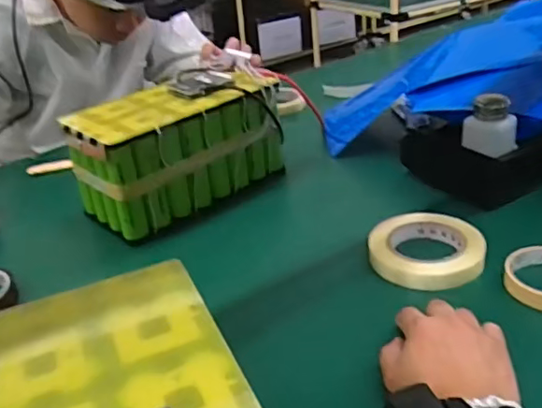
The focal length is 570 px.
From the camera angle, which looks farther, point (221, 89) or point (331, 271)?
point (221, 89)

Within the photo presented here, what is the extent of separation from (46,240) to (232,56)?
0.453 m

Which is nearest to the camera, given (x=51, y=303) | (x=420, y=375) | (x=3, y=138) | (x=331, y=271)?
(x=51, y=303)

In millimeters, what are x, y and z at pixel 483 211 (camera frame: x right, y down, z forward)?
(266, 9, 714)

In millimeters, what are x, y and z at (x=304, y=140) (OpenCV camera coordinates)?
(55, -104, 941)

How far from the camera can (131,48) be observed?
1111 mm

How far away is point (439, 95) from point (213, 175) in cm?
33.3

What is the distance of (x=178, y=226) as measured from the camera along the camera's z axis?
0.791 m

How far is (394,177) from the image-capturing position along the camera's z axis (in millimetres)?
876

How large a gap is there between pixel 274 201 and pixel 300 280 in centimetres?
23.8

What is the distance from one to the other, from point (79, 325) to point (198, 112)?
400 mm

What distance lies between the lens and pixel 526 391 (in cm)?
47.7

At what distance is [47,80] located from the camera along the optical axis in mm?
1041

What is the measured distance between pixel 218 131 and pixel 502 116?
13.86 inches

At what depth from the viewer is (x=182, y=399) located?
30.5 cm

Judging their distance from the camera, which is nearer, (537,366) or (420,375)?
(420,375)

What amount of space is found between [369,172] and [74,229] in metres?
0.514

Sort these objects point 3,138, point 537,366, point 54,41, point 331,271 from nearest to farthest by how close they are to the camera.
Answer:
point 537,366
point 331,271
point 54,41
point 3,138

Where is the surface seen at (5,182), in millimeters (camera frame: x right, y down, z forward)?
(-473, -37, 1017)

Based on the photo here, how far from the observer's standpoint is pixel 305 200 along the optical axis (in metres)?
0.873

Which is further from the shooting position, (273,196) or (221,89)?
(273,196)

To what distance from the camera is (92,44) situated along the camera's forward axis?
3.486 feet

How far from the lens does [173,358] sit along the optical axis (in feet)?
1.098
